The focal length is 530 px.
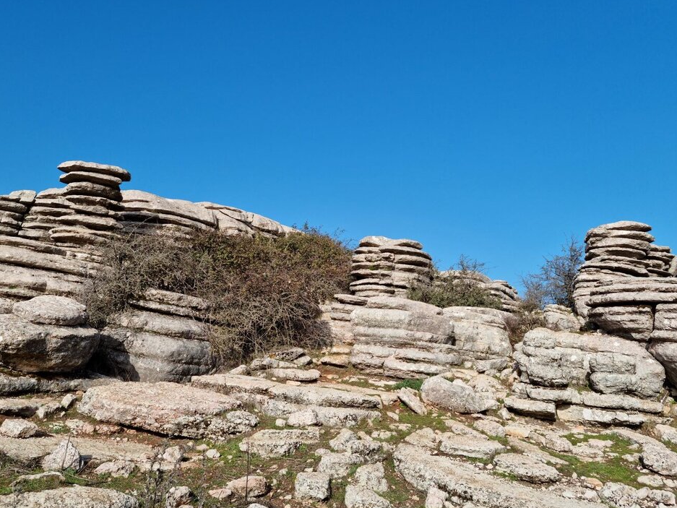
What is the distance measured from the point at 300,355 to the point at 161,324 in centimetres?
276

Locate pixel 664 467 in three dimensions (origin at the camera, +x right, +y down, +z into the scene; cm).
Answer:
(367, 240, 600)

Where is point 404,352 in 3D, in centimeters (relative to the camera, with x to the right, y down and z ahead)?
(121, 181, 973)

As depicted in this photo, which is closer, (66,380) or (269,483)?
(269,483)

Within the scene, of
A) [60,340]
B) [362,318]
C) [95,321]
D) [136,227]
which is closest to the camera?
[60,340]

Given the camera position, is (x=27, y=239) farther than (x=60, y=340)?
Yes

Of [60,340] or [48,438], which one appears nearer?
[48,438]

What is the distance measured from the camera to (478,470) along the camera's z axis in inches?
218

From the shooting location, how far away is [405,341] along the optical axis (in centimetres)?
999

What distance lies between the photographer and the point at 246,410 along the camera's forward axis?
270 inches

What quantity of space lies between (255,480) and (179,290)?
20.5ft

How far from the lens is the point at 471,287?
537 inches

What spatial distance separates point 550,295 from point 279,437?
13809 millimetres

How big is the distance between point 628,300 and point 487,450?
15.9ft

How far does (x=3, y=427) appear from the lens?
576 centimetres

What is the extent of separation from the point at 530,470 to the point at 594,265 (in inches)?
376

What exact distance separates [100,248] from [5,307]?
8.80 feet

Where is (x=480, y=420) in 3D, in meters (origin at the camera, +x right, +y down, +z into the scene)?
(1.98, 2.33, 7.43)

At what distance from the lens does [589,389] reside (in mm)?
8293

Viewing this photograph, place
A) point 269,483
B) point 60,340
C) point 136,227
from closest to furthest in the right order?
1. point 269,483
2. point 60,340
3. point 136,227

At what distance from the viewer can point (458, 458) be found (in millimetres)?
5946

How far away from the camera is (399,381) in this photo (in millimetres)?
9054

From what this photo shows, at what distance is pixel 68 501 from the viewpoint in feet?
13.5
